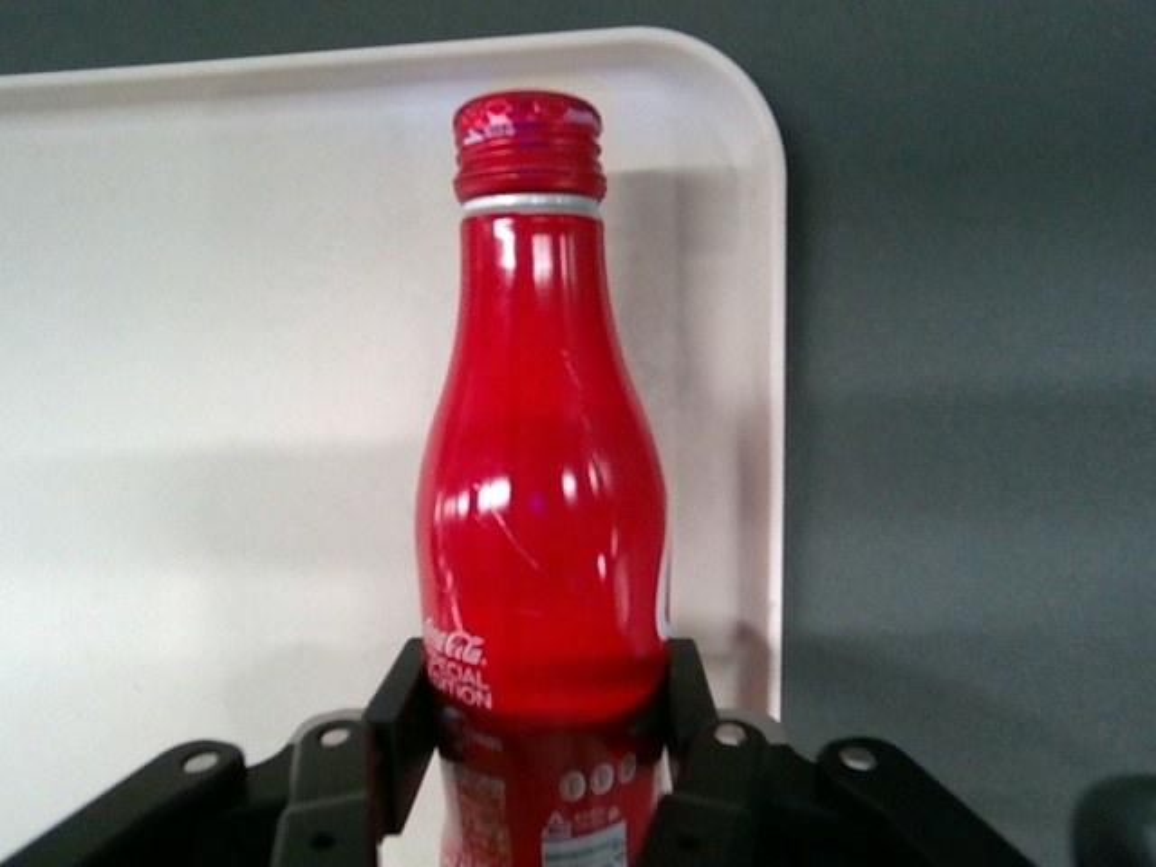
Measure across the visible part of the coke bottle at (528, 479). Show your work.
Physical size ≈ 4.0 cm
Opposite edges: (419, 479), (661, 479)
Size in the image = 661 - 419 = 242 px
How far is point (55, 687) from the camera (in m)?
0.20
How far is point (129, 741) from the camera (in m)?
0.20
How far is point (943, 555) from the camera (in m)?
0.17
